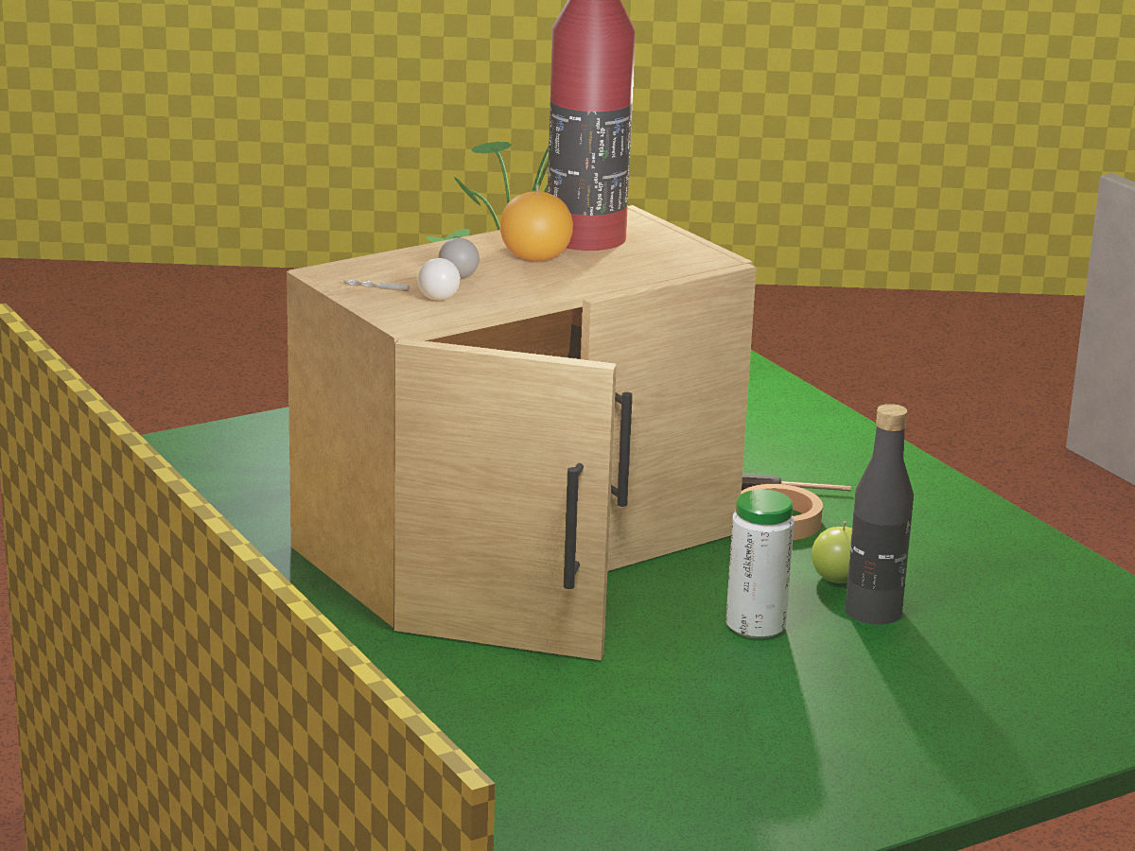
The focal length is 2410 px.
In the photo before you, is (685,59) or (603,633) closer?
(603,633)

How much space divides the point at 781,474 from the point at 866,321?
2.57 meters

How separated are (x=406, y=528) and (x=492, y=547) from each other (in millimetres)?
90

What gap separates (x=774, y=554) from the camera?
242.9 cm

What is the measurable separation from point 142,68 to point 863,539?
3.30 meters

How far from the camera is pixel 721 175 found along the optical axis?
5465mm

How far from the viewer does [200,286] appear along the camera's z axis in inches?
214.15

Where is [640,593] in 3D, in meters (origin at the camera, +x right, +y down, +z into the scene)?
(0.078, 0.178, 2.557)

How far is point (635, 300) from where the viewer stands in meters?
2.48

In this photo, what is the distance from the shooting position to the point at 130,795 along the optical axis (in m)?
2.61

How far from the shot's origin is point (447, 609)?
7.982 ft

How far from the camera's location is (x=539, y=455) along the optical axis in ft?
7.68

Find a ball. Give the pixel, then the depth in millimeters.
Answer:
(438, 279), 2415 millimeters

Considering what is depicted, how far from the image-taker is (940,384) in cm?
504.2

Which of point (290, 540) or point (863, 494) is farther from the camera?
point (290, 540)

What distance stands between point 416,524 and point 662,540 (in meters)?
0.34

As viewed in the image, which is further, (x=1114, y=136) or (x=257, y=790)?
(x=1114, y=136)

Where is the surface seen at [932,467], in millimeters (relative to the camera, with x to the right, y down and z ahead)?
(436, 50, 2879)

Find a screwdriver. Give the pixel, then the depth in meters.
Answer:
(773, 479), 2.795 meters
